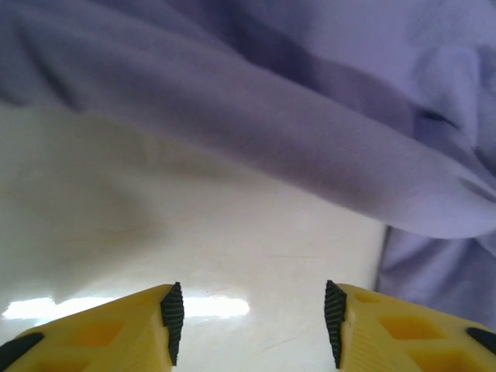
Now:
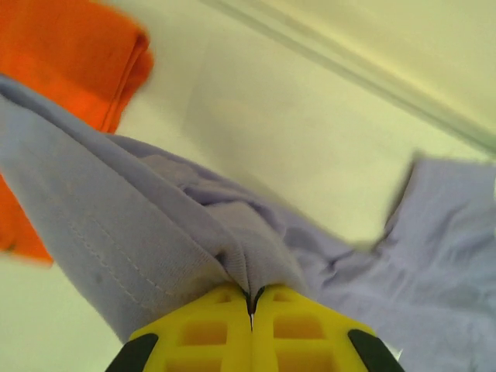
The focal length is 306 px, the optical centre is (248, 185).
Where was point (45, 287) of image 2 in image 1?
out of view
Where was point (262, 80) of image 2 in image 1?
out of view
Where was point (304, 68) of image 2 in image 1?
out of view
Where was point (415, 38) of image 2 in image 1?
out of view
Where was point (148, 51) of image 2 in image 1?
out of view
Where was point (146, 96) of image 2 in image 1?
out of view
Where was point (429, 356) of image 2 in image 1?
out of view
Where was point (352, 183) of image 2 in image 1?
out of view
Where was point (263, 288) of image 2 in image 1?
on the gripper
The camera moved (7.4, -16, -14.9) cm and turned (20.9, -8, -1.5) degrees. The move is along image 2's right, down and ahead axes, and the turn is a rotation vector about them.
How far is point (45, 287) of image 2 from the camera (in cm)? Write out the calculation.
In image 1: out of view, so can't triangulate
Estimated depth ~ 23.8 cm
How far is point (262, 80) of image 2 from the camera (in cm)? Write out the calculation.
In image 1: out of view, so can't triangulate
Estimated depth ~ 31.1 cm
